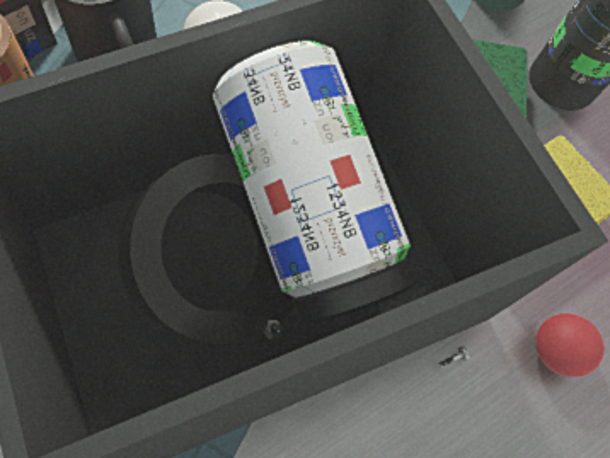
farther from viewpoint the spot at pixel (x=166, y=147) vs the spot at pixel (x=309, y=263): spot at pixel (x=166, y=147)
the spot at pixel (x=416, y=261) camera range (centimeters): 51
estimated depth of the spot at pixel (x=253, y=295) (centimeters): 41
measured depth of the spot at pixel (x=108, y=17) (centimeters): 46
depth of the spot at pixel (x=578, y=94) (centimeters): 55
